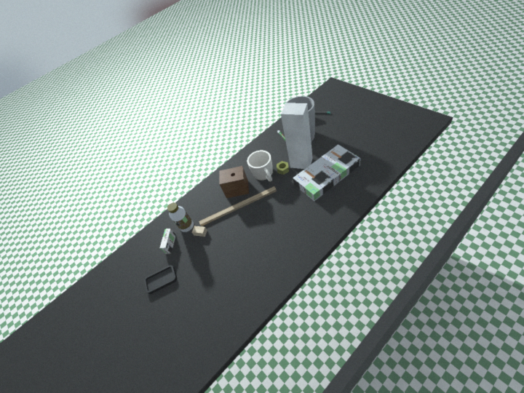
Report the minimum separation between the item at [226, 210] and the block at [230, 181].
2.5 centimeters

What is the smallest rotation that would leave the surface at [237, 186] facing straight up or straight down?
90°

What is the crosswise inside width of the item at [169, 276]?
4.2 centimeters

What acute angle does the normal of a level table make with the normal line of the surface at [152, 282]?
1°

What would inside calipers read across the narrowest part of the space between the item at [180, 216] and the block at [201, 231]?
1.7 centimeters

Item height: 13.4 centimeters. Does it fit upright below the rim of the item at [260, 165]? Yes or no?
no

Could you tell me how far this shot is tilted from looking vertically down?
39°

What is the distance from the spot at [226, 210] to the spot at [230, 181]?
9.4 centimeters

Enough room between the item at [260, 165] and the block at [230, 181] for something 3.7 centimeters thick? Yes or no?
no

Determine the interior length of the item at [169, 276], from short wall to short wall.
7.9 centimeters

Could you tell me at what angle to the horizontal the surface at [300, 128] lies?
90°

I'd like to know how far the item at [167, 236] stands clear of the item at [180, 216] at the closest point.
2.0 centimeters

